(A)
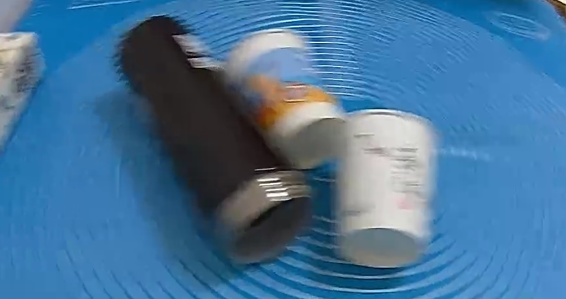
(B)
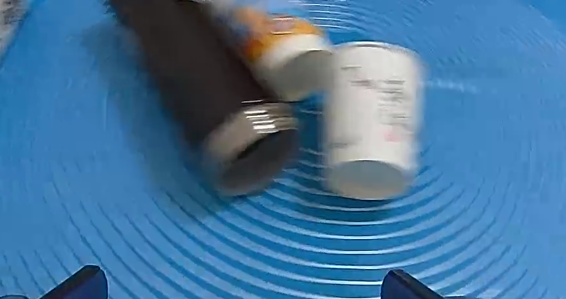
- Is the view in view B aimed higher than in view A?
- No.
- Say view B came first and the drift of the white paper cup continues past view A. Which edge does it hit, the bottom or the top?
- The bottom.
